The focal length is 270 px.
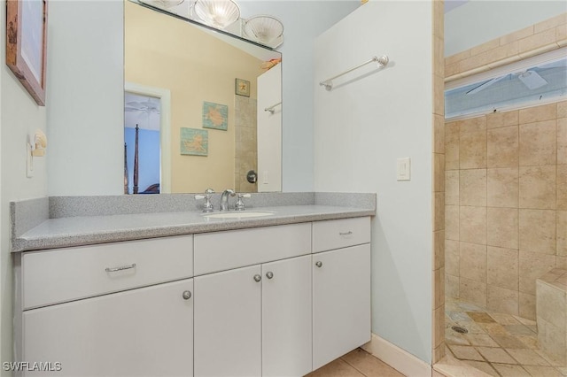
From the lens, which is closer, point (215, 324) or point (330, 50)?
point (215, 324)

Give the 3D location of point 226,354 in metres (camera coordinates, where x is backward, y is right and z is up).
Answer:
(-1.09, -0.23, -0.66)

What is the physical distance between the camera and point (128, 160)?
142 centimetres

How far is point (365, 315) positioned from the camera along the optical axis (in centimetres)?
161

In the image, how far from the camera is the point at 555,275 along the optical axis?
184 centimetres

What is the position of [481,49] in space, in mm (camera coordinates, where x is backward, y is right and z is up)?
(-2291, 1654, 1165)

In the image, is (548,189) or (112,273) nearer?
(112,273)

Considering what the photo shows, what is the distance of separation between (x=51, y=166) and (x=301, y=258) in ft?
4.02

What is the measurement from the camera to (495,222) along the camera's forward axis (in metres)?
2.26

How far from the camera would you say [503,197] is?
2.22 m

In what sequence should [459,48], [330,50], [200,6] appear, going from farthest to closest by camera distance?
[459,48], [330,50], [200,6]

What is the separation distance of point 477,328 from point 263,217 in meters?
1.87

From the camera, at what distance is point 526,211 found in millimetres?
2100

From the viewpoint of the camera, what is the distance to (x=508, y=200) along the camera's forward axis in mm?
2193

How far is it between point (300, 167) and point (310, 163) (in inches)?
3.7

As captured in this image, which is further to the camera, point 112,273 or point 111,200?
point 111,200

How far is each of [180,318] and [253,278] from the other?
32cm

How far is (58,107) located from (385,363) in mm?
2144

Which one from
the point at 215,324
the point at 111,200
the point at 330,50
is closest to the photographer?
the point at 215,324

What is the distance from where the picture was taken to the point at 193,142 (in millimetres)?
1630

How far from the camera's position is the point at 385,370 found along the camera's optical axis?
151 cm

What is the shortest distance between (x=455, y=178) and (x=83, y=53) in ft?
9.40

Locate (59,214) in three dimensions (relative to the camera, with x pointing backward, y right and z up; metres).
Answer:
(-1.25, -1.02, -0.12)
